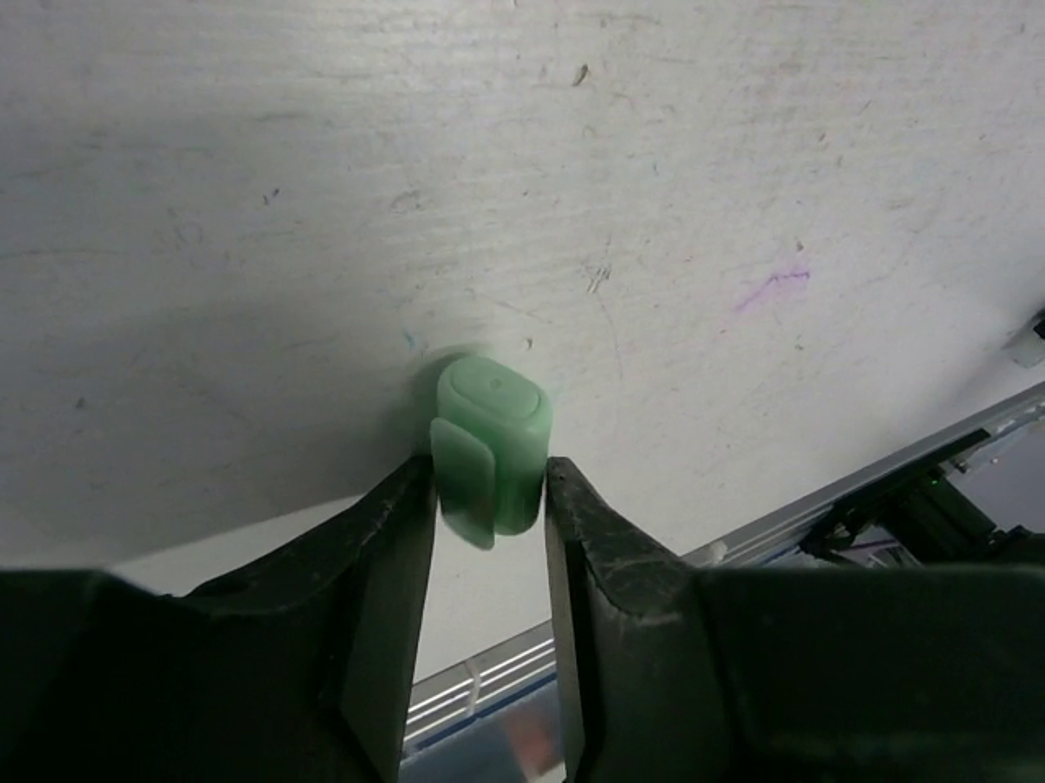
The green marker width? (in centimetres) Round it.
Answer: ~2 centimetres
